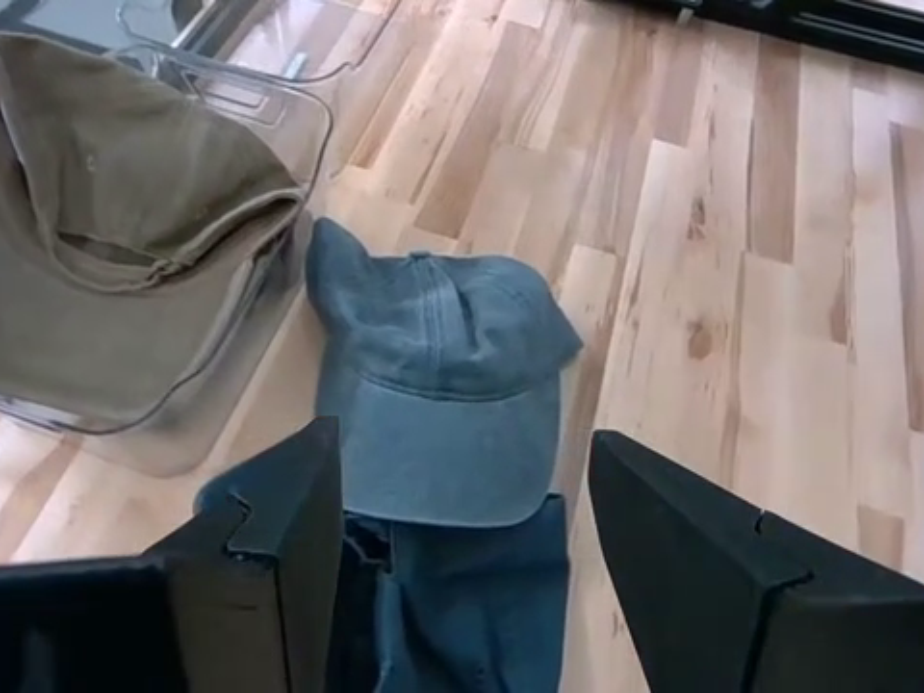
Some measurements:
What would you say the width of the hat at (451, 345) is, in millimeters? about 157 millimeters
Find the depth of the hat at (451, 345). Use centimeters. about 39.0 centimeters
